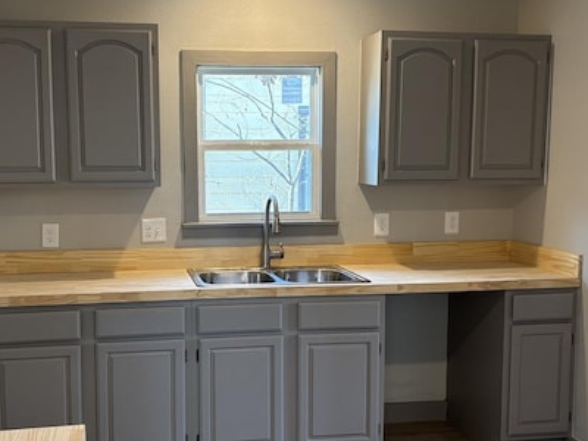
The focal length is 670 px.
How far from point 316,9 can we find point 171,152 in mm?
1040

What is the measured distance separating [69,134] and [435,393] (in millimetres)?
2407

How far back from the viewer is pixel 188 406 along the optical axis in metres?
2.88

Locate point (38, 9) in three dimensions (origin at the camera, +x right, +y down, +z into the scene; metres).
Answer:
(-1.22, -1.01, 3.11)

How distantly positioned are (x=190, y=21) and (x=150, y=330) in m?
1.54

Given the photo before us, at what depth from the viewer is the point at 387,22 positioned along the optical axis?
11.6ft

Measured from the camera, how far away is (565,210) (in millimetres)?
3358

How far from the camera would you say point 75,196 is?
10.6ft

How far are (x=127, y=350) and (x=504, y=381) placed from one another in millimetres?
1756

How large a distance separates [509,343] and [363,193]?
3.37 ft

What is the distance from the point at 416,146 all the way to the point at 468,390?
4.30ft

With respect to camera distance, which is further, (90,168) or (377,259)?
(377,259)

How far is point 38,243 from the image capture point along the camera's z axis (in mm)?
3201

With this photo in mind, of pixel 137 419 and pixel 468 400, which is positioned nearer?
pixel 137 419

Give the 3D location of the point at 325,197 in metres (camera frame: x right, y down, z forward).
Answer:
(0.16, -0.12, 3.53)

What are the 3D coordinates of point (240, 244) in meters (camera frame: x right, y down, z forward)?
(-0.28, 0.13, 3.45)

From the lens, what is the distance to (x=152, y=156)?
3.03 m

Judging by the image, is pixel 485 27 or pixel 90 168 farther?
pixel 485 27

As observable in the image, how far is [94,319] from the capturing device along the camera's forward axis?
274 centimetres

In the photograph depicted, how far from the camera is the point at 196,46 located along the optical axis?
10.8 ft

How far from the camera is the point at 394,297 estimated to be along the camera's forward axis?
3.70 meters
